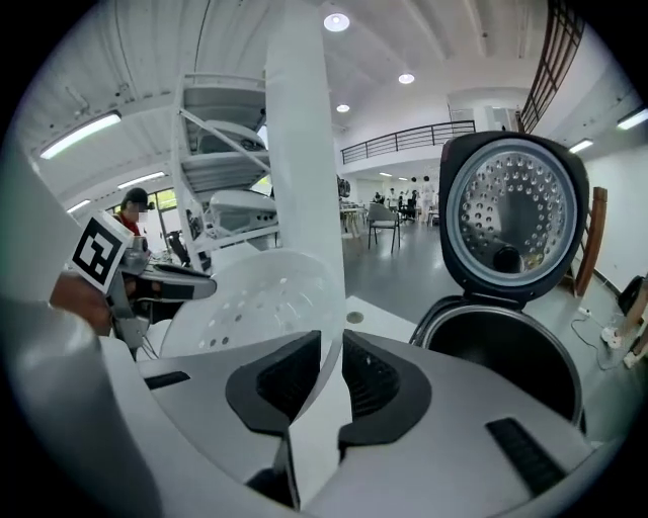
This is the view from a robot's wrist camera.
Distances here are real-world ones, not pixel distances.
The spot at pixel x=432, y=292 lies at a distance from the spot at pixel x=391, y=213 of about 131 cm.
Between the spot at pixel x=355, y=283 and the spot at pixel x=462, y=212, the lens is nearest to the spot at pixel x=462, y=212.
The depth of the spot at pixel x=391, y=213 exceeds that of the spot at pixel x=398, y=368 by 215 cm.
Of the spot at pixel x=403, y=130 and the spot at pixel x=367, y=296, the one nearer the lens is the spot at pixel x=367, y=296.
Judging by eye, the spot at pixel x=432, y=292 is 145 cm from the camera.
The actual distance between the spot at pixel x=462, y=212 and the spot at pixel x=367, y=296 is close to 151 cm.
